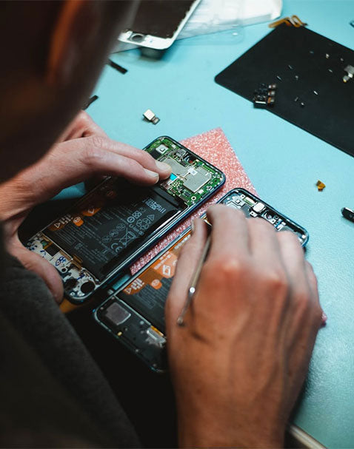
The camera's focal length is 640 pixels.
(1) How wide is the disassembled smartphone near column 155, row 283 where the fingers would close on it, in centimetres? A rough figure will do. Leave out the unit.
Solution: 7
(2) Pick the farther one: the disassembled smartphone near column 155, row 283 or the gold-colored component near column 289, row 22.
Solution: gold-colored component
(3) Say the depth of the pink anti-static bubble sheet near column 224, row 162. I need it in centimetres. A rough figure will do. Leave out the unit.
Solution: 51
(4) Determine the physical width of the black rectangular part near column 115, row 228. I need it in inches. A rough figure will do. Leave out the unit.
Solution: 2
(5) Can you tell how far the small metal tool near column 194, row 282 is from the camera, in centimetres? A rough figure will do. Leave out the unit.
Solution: 37
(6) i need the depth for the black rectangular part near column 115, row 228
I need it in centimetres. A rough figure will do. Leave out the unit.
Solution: 46
